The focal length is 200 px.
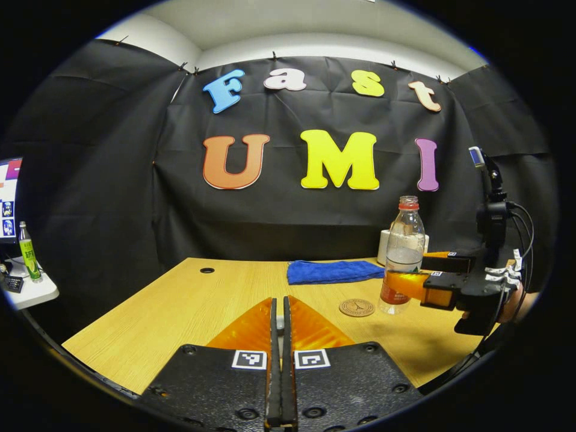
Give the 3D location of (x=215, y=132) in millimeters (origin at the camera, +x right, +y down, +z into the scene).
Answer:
(-348, -464, 810)

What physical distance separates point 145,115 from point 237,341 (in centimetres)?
110.6

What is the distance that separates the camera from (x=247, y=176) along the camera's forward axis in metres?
0.79

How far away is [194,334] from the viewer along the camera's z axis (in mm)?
263

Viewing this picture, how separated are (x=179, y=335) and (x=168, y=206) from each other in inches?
28.75

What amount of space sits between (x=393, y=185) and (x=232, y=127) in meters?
0.81

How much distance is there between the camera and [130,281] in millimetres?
582

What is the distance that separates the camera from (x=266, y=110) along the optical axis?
803mm

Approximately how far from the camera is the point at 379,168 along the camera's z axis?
0.77m

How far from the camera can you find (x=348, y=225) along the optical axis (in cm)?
77.0

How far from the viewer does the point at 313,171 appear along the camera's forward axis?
0.78 metres

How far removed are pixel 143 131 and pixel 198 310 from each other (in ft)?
3.05

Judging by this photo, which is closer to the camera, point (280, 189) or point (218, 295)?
point (218, 295)

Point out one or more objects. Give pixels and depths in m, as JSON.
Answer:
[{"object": "blue cloth", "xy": [331, 271], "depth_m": 0.609}, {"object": "desk", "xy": [210, 301], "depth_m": 0.409}, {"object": "round coaster", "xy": [356, 308], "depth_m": 0.390}]

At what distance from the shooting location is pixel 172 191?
781 millimetres

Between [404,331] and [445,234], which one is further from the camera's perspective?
[445,234]

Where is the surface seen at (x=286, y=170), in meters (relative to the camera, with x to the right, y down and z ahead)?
(-0.004, -0.217, 0.787)

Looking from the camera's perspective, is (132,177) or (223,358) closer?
(223,358)
